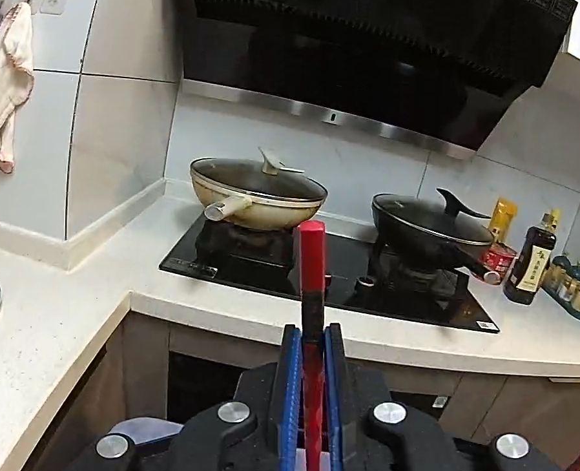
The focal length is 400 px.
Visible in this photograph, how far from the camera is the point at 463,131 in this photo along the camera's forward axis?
103.5 cm

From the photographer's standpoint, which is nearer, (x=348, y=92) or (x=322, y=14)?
(x=322, y=14)

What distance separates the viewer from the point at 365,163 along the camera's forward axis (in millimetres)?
1180

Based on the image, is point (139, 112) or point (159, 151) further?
point (159, 151)

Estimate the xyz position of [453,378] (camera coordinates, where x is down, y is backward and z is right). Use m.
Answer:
(0.296, -0.733, 0.333)

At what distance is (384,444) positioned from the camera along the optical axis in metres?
0.074

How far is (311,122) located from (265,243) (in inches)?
16.56

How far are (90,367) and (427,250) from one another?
2.330 ft

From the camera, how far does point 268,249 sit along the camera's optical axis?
0.936m

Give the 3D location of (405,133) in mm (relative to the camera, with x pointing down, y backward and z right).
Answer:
(-292, -1077, 330)

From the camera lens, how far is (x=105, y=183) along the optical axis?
78.4cm

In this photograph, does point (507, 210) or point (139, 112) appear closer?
point (139, 112)

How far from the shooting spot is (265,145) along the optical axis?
1170mm

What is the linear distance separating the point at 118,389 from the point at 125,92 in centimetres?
61.9

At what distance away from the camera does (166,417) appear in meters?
0.797

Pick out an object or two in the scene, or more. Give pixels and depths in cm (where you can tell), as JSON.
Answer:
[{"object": "white counter", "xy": [8, 348], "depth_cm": 43.4}, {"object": "bright red chopstick", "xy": [312, 278]}]

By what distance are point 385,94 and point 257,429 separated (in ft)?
3.419

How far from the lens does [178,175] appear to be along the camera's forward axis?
3.967 ft
